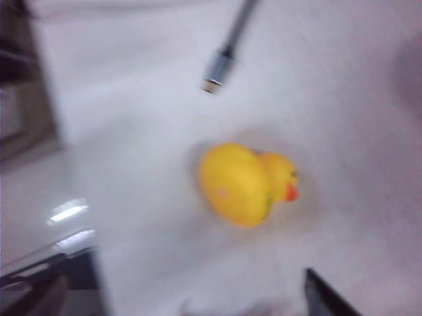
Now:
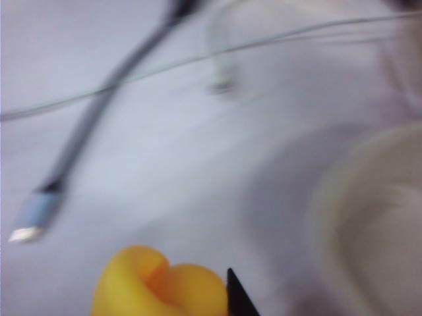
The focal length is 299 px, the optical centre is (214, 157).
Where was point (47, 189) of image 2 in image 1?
[223, 54]
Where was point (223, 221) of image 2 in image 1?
[376, 88]
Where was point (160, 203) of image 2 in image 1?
[316, 71]
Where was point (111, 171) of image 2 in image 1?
[271, 45]
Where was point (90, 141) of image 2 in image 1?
[251, 21]
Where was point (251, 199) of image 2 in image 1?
[402, 71]
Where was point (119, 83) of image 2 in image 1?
out of view
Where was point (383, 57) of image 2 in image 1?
out of view
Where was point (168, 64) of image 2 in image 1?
out of view
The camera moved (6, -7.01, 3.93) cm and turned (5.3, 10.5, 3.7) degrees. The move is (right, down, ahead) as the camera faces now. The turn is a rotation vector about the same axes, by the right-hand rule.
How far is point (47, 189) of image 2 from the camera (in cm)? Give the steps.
In image 1: (223, 54)
Lens distortion: small
With the camera's turn undone = (223, 54) rotated by (-5.3, -10.5, -3.7) degrees = (163, 84)
Shift in x = 163 − 47 = 116 px
Pixels from centre = 163 − 214 = -51 px
Depth = (focal length × move right − pixels from centre × move ahead) ÷ shift = (299 × 6 − (-51) × 3.93) ÷ 116 = (1794 − (-200.43)) ÷ 116 = 1994.43 ÷ 116 = 17.2 cm
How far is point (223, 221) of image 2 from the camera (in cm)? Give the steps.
In image 1: (376, 88)
Lens distortion: small
With the camera's turn undone = (376, 88) rotated by (-5.3, -10.5, -3.7) degrees = (305, 113)
Shift in y = 113 − 221 = -108 px
Pixels from centre = 113 − 157 = -44 px
Depth = (focal length × move down − pixels from centre × move ahead) ÷ shift = (299 × (-7.01) − (-44) × 3.93) ÷ (-108) = (-2095.99 − (-172.92)) ÷ (-108) = -1923.07 ÷ (-108) = 17.8 cm
